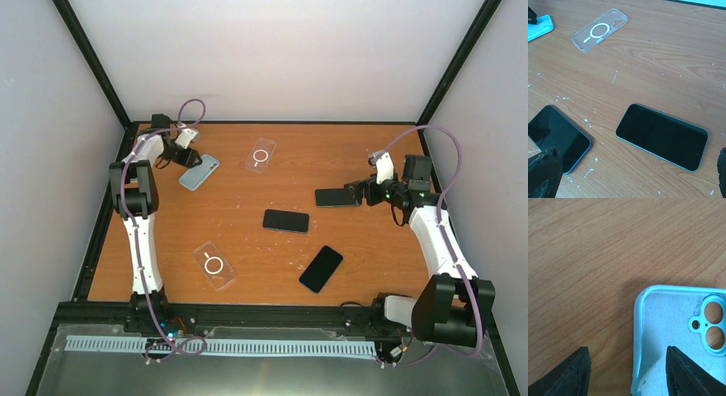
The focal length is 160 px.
[INFO] line length the spot at (636,95) to the phone near (661,136) (millimetres): 96
[INFO] the phone near (661,136)-to-spot at (671,30) depth gap (millimetres): 114
[INFO] Euclidean distance the spot at (551,11) to the spot at (618,102) (millimetres): 431
